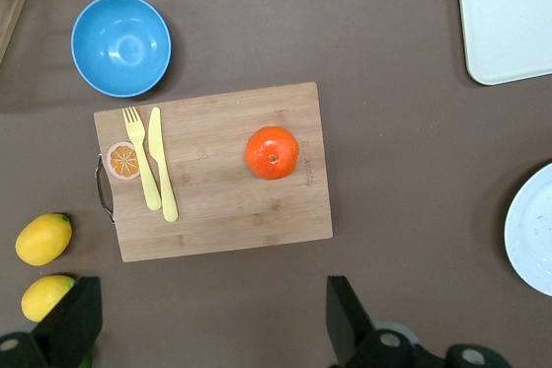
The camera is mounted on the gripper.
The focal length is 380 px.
Query: How far does the TCP still need to travel forward to reach the level of the orange at (272, 151) (centimetres)? Leave out the unit.
Result: 34.3
Query: gripper to the orange at (272, 151): go left or go right?
Result: right
Query: vertical offset, wrist-cam image, gripper line to the orange at (272, 151)
Measure in centimetres.
Result: up: 1.8
